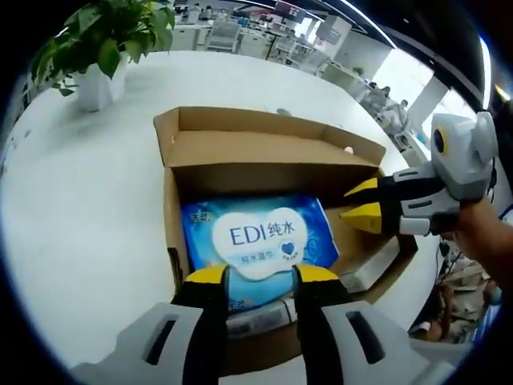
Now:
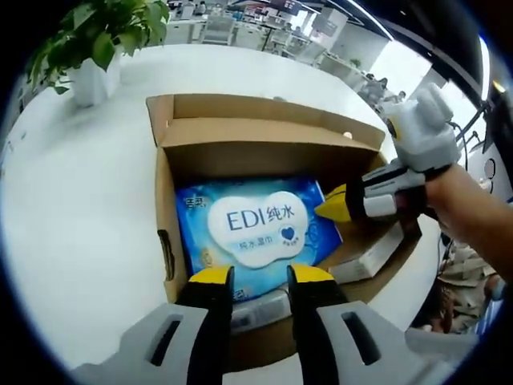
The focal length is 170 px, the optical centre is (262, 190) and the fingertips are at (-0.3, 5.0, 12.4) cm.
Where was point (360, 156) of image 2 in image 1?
[360, 172]
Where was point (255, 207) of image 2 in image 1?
[257, 223]
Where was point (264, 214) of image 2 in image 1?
[266, 230]
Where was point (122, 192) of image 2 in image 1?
[127, 201]
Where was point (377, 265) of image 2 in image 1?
[371, 279]
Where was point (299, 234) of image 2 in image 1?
[298, 249]
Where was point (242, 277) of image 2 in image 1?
[243, 289]
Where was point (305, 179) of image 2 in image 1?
[306, 195]
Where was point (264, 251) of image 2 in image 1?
[264, 265]
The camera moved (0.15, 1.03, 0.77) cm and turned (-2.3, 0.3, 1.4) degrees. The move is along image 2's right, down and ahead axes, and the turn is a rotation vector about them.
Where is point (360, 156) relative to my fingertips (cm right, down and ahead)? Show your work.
Same point in image 1: (360, 172)
Lens distortion: too large to triangulate
Depth by eye ≈ 21.1 cm
Right of the camera ≈ 14.0 cm
Down from the camera ≈ -5.0 cm
Offset = (right, down, depth) - fingertips = (14.0, -5.0, 21.1) - (-0.3, 5.0, 12.4) = (14.3, -10.0, 8.7) cm
Between the fingers? no
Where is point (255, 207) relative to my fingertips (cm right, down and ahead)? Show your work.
Same point in image 1: (257, 223)
Lens distortion: small
Corrected for the turn = (257, 223) rotated by (2.3, -0.3, -1.4) degrees = (257, 216)
Shift in y = 216 - 207 = 9 px, too small to triangulate
Depth by eye ≈ 16.7 cm
Right of the camera = (x - centre x) × depth / focal length = (255 - 262) × 16.7 / 170 = -0.7 cm
Down from the camera = (y - centre y) × depth / focal length = (207 - 190) × 16.7 / 170 = 1.7 cm
Offset = (right, down, depth) - fingertips = (-0.7, 1.7, 16.7) - (-0.3, 5.0, 12.4) = (-0.4, -3.3, 4.3) cm
Between the fingers? no
